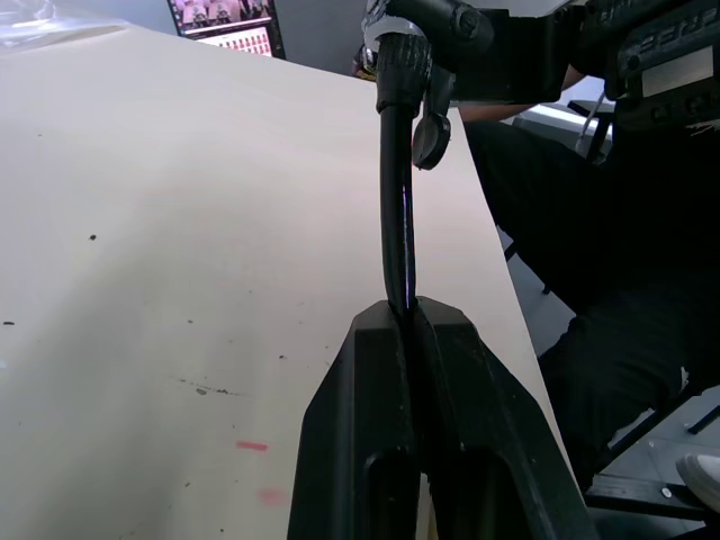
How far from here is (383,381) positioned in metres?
0.066

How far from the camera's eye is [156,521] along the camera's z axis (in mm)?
134

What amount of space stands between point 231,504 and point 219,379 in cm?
4.8

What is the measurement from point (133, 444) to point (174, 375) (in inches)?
1.17

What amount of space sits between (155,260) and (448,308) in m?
0.174

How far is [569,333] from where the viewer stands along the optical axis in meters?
0.641

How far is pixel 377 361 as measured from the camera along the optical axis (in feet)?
0.227

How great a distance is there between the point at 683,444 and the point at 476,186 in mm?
917

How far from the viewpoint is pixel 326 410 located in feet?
0.215

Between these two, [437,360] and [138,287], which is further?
[138,287]

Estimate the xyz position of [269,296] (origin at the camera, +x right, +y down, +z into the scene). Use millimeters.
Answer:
(-43, 13, 215)

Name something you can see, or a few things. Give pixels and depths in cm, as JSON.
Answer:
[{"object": "limp hose", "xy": [395, 201], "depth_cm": 9.5}]

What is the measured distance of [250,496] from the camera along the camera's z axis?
0.145 meters

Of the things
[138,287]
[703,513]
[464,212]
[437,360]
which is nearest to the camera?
[437,360]

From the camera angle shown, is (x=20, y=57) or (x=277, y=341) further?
(x=20, y=57)

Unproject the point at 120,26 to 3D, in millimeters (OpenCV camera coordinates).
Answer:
(-234, -240, 435)

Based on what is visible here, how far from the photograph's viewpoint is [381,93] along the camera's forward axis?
9.9 cm

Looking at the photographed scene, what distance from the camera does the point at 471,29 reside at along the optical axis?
0.107 meters
